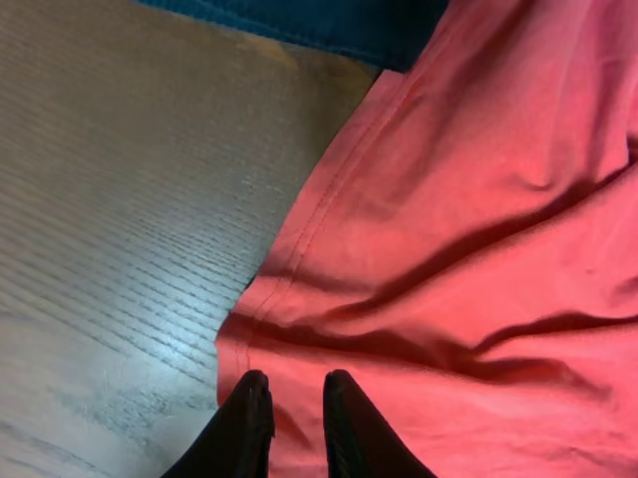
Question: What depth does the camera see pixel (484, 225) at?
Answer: roughly 242 mm

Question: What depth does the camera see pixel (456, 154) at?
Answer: roughly 234 mm

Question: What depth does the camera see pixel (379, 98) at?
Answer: roughly 228 mm

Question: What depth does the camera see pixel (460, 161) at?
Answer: roughly 235 mm

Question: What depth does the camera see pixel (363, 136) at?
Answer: roughly 230 mm

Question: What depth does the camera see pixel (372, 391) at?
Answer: roughly 251 mm

